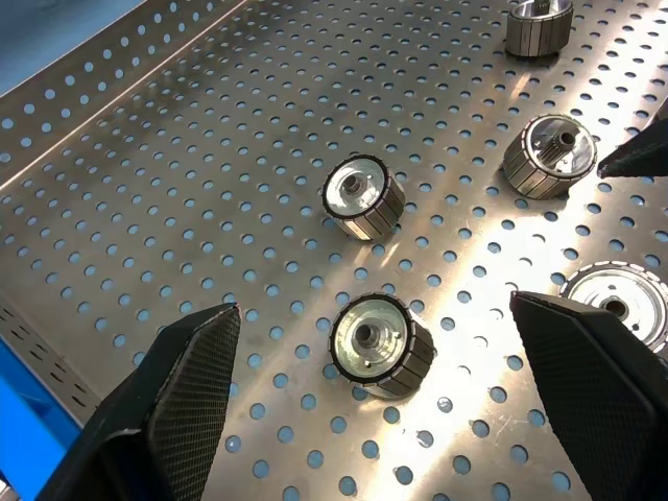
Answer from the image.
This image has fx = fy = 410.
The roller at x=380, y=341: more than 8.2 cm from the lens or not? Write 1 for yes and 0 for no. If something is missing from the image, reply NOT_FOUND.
1
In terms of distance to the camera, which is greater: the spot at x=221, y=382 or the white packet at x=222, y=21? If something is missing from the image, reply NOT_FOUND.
NOT_FOUND
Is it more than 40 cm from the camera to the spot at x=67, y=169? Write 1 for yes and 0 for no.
0
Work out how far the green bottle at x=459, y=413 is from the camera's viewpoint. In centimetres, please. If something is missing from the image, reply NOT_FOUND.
NOT_FOUND
